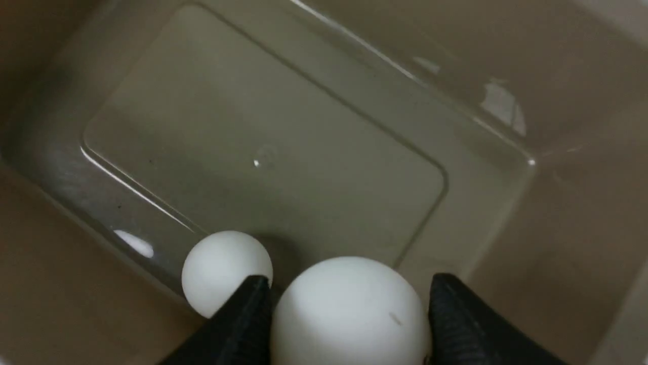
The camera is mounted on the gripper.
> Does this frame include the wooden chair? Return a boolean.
False
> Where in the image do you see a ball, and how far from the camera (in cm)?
x=349, y=309, 9.9 cm
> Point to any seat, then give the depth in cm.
I can't find the seat in this picture.
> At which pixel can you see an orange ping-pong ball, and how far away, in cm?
I don't see the orange ping-pong ball anywhere in the frame.
